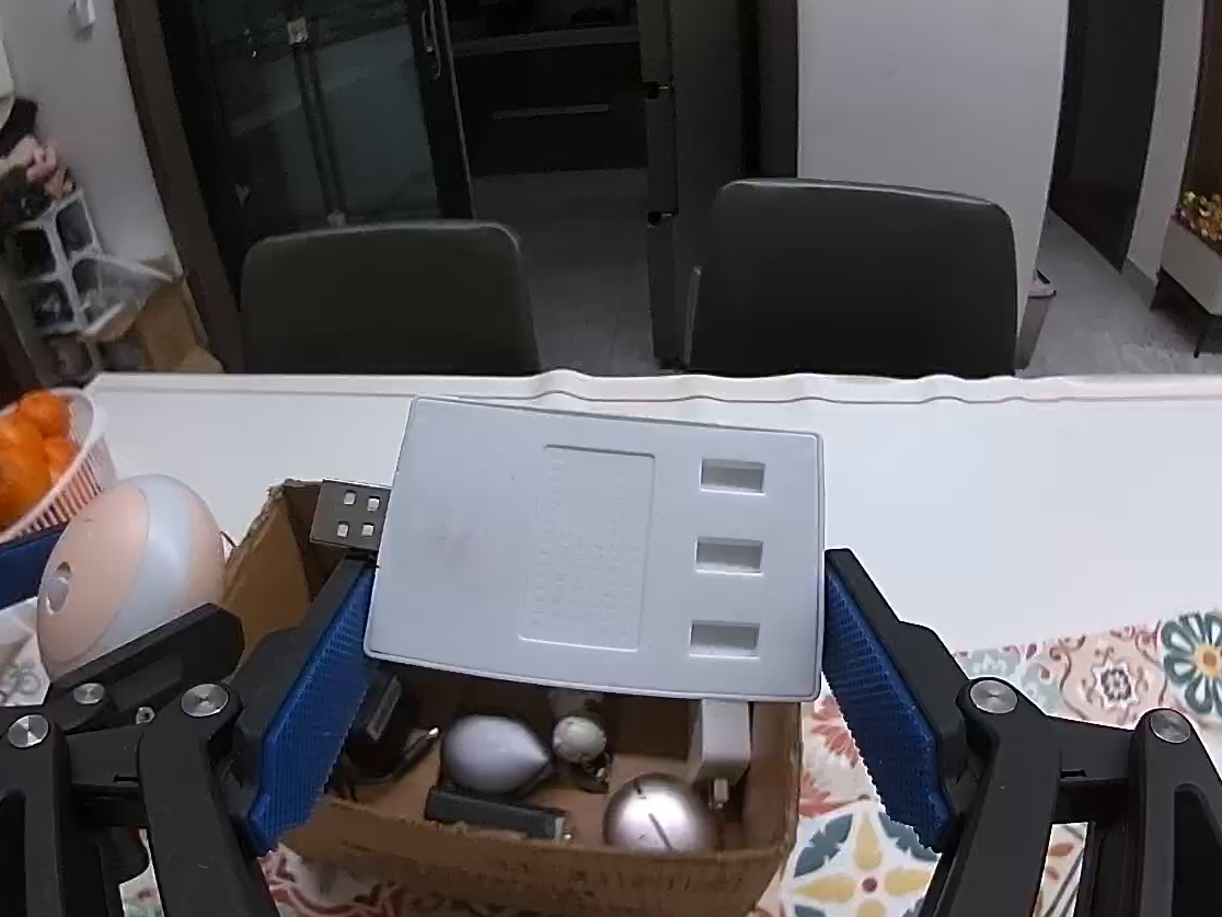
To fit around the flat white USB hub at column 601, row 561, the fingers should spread 1.8 in.
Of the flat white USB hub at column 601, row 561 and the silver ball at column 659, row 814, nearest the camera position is the flat white USB hub.
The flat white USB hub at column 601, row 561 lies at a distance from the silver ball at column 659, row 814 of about 8.9 in.
